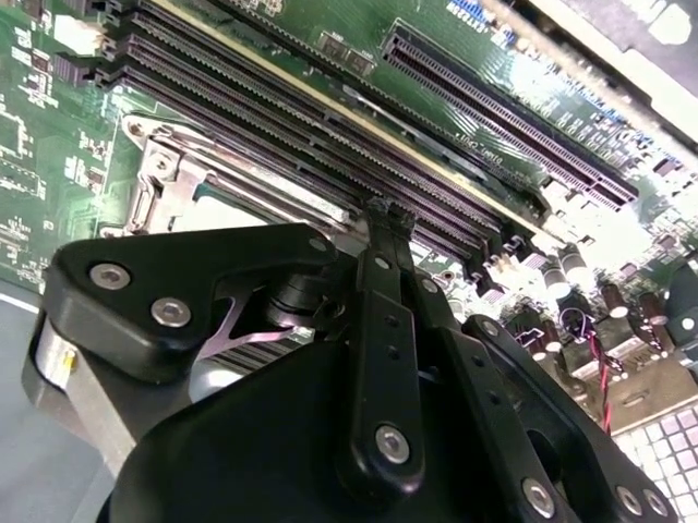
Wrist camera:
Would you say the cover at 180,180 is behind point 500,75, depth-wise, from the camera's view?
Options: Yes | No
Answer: Yes
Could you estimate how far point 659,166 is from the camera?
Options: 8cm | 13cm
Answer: 13cm
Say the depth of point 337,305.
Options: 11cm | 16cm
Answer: 11cm
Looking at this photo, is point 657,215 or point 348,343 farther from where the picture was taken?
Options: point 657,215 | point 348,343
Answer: point 657,215
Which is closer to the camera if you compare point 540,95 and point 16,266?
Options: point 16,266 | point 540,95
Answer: point 540,95
